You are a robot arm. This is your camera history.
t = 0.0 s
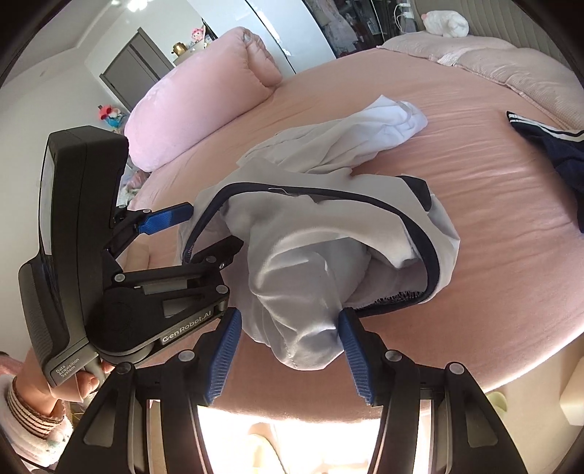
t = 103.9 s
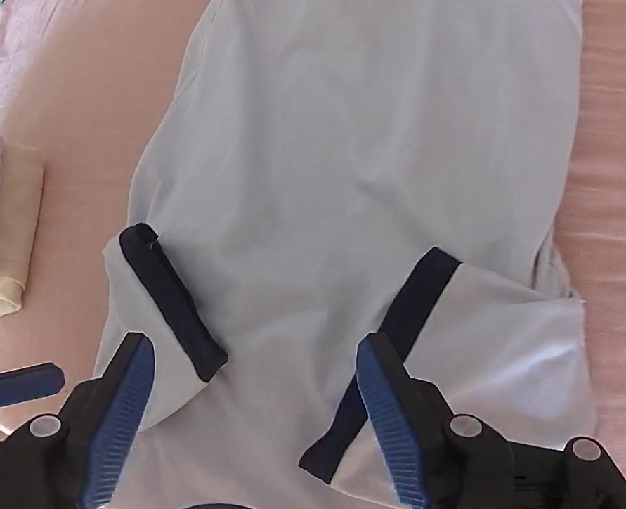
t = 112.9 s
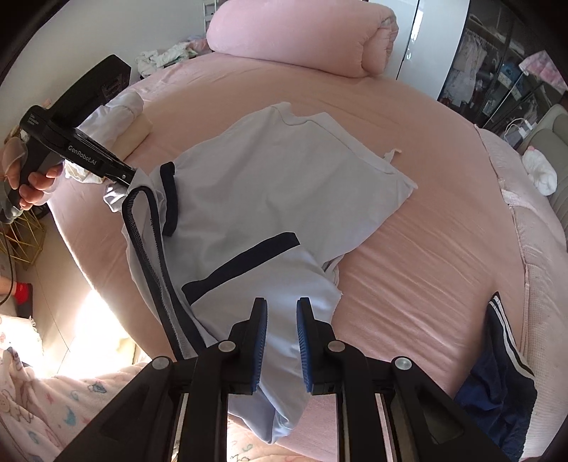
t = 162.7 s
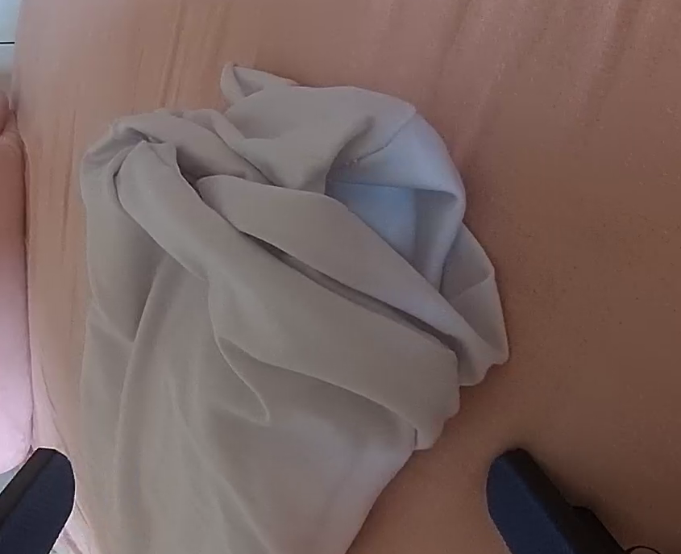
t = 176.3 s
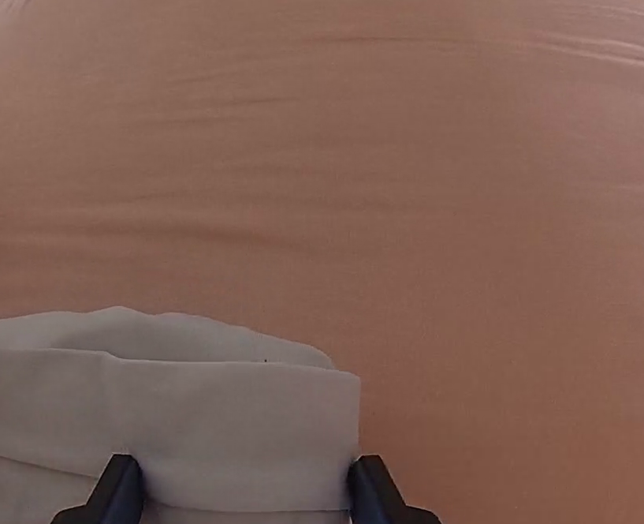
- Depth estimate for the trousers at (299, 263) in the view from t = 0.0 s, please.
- 4.3 inches
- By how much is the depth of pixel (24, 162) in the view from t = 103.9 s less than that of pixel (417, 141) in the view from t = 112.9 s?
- 3.0 inches
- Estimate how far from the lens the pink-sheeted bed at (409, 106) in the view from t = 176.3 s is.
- 9.6 inches
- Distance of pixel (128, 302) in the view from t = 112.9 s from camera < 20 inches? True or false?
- true
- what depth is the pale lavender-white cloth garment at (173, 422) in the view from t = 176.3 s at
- 4.2 inches
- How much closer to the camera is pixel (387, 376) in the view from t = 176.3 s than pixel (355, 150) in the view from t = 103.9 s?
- 3.3 inches
